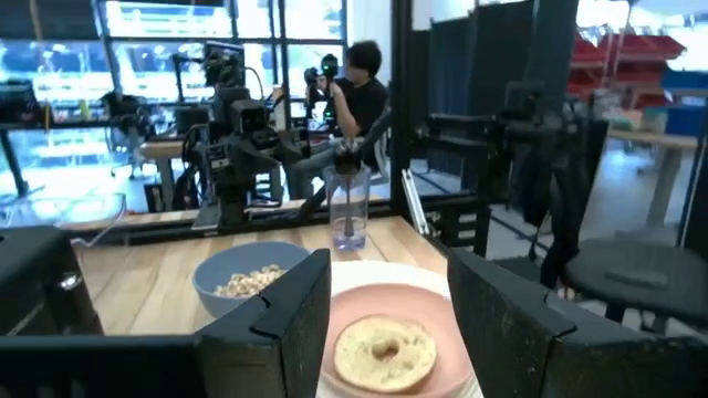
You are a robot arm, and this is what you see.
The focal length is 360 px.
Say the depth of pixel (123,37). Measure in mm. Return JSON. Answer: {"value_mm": 3255}
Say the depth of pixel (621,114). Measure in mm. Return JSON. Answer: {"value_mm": 3032}
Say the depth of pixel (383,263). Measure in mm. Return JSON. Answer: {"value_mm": 610}
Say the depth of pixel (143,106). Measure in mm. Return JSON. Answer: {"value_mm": 3472}
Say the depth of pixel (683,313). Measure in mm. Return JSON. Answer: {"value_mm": 931}
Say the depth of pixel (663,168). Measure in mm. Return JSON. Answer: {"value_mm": 2860}
